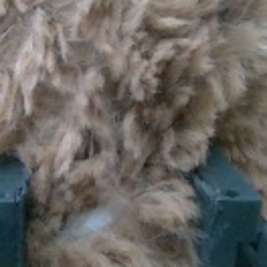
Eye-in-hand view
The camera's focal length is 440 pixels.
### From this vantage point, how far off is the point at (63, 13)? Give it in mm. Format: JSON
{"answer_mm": 78}

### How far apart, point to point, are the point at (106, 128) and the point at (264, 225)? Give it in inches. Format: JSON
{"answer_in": 1.2}

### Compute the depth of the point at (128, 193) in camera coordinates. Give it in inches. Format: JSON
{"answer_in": 3.2}

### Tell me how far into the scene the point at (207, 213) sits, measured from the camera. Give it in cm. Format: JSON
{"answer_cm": 7.9}

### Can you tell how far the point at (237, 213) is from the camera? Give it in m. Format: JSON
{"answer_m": 0.077}

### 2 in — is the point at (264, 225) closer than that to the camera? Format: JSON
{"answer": false}

